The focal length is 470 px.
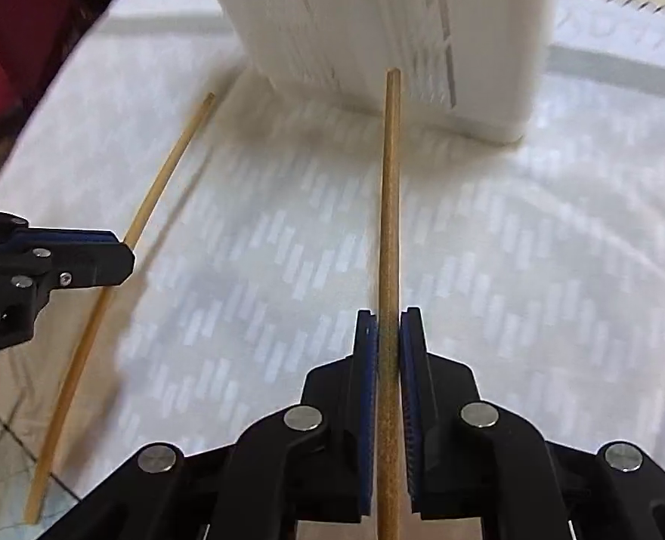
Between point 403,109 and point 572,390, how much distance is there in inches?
5.30

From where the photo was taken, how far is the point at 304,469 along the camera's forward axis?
0.077m

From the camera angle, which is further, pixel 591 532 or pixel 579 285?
pixel 579 285

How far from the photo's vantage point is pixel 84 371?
0.674 feet

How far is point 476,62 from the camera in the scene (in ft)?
0.472

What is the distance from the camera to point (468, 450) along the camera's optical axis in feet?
0.248

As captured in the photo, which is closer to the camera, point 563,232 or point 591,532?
point 591,532

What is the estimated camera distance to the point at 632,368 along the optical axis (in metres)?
0.142

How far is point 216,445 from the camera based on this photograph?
17.6 centimetres

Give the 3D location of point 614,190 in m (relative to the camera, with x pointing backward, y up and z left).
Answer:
(-0.165, 0.030, -0.116)

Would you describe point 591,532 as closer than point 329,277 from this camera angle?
Yes

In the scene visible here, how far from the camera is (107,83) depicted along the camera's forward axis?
28.4 centimetres

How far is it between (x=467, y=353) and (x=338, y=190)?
0.291 feet

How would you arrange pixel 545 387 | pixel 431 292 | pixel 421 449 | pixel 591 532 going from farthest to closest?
pixel 431 292
pixel 545 387
pixel 421 449
pixel 591 532

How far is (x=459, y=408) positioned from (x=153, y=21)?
34.1 cm

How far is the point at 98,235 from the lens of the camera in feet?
0.605

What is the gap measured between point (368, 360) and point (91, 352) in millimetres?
166

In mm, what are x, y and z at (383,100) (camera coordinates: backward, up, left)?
(-193, 74, -22)

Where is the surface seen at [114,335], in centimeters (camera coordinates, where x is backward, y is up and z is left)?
(-20.8, -3.4, 10.6)

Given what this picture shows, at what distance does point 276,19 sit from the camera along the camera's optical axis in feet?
0.548

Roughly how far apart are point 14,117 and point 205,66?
0.976 meters

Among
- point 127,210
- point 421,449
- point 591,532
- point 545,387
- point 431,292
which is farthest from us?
point 127,210
